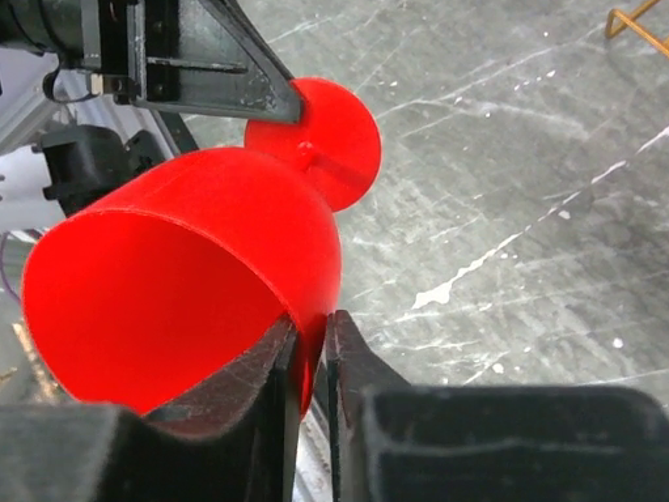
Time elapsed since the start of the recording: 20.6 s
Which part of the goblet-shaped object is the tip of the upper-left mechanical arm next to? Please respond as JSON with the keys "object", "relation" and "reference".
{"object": "tip of the upper-left mechanical arm", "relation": "next to", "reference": "round base of the goblet-shaped object"}
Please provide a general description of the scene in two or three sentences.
A red goblet-shaped vessel with a round base is held near its rim by dark gripper jaws at the bottom of the view. Another dark mechanical arm reaches in from the upper left, with its tip at the round base. Behind them is a grey surface with pale, marble-like veins.
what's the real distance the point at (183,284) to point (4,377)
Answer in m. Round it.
0.64
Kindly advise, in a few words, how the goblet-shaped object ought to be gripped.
Gently, without squeezing the rim too hard.
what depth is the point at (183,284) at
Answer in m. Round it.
0.19
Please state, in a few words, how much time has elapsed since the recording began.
20.6 seconds
